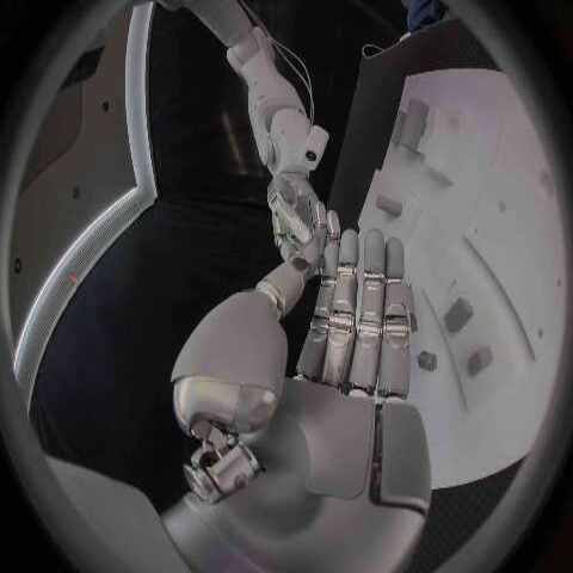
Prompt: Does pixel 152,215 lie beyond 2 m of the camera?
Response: no

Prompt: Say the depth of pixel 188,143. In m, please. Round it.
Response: approx. 1.05 m

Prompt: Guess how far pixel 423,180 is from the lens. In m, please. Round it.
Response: approx. 0.15 m

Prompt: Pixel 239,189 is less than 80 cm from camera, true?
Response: no

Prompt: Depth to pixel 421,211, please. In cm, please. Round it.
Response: approx. 15 cm

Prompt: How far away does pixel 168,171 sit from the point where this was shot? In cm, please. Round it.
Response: approx. 120 cm

